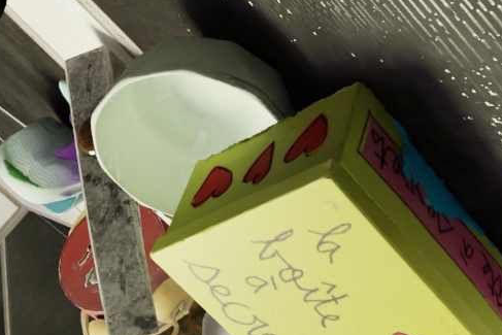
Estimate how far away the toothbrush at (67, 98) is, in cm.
88.8
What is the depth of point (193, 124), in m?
0.503
